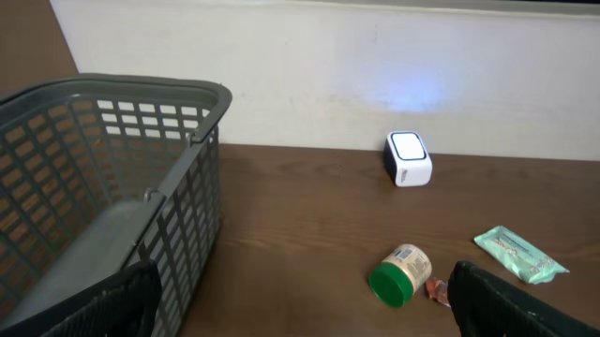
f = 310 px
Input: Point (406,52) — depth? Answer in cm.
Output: Roughly 68.8 centimetres from the viewpoint.
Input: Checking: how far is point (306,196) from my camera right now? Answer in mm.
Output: That's 682 millimetres.
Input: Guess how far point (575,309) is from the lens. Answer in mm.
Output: Close to 493 millimetres.
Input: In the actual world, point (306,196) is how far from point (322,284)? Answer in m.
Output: They're about 0.219 metres apart.
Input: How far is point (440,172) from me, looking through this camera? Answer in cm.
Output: I'd say 77.8 centimetres.
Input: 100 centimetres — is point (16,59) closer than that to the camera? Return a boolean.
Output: True
